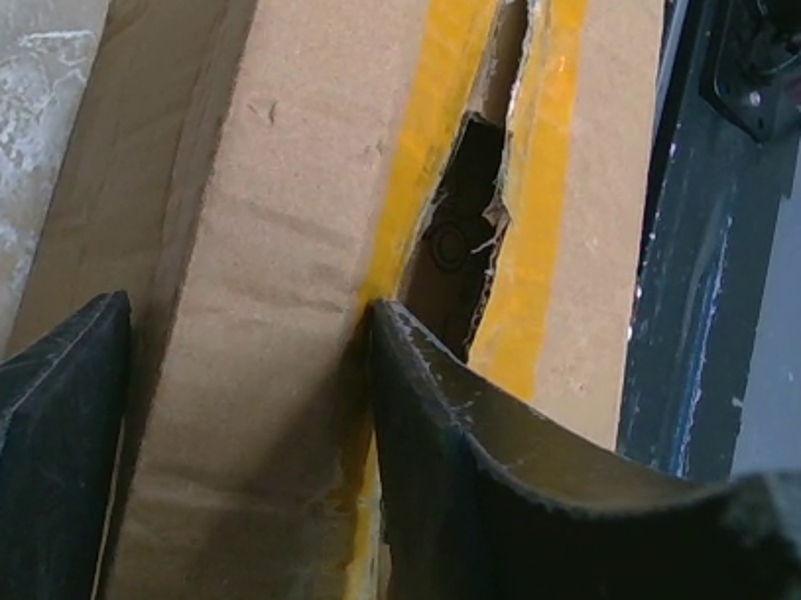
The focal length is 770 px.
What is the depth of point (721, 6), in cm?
47.8
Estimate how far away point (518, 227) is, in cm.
16.3
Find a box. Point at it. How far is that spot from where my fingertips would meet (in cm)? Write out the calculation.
Where the fingertips would meet: pixel (247, 314), depth ≈ 14.8 cm
Box: pixel (370, 87), depth ≈ 14.5 cm
Ahead = object depth - fingertip depth = 14.5 - 14.8 = -0.3 cm
Right of the fingertips ≈ 2.3 cm
Down from the fingertips ≈ -4.3 cm
Distance = √(ahead² + right² + down²) = √((-0.3)² + 2.3² + (-4.3)²) = 4.9 cm
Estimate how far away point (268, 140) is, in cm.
13.3
